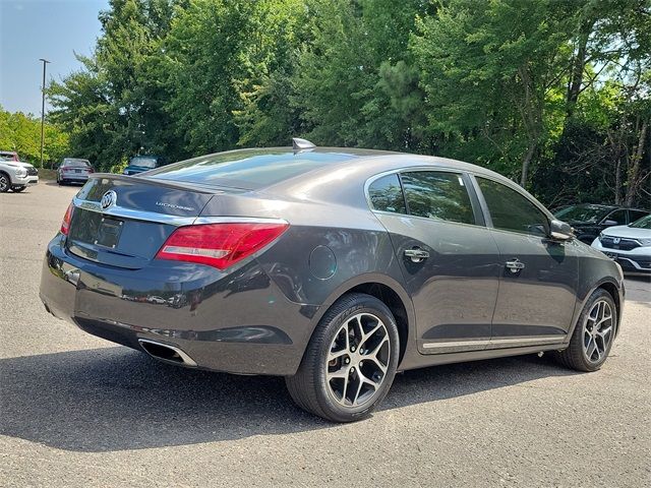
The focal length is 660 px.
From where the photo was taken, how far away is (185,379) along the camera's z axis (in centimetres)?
426

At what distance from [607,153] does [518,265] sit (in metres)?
19.3

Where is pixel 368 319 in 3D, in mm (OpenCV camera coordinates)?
(247, 434, 3807)

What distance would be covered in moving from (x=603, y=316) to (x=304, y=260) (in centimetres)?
328

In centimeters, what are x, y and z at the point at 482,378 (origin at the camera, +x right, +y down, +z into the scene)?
(118, 101, 498)

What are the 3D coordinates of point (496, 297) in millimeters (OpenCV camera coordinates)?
(1172, 365, 4547)

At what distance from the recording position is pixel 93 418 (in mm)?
3480

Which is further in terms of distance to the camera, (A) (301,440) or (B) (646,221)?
(B) (646,221)

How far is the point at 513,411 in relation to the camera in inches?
167

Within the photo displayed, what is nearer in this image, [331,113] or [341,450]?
[341,450]

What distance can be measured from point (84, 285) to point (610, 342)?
434 cm

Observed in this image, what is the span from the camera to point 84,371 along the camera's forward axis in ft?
14.1

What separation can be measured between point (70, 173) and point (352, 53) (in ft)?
54.5

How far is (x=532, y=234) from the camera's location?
496cm

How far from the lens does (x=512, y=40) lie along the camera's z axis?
67.5 feet

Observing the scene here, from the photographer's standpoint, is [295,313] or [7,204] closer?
[295,313]

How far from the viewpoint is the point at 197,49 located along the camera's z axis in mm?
42062

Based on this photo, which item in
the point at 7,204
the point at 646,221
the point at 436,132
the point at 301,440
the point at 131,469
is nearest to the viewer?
the point at 131,469

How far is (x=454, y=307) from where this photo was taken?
14.0ft

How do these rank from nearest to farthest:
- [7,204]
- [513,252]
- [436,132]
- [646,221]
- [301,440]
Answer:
1. [301,440]
2. [513,252]
3. [646,221]
4. [7,204]
5. [436,132]

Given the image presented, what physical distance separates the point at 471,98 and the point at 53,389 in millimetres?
19581

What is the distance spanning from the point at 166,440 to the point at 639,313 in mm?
7375

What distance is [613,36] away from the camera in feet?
67.6
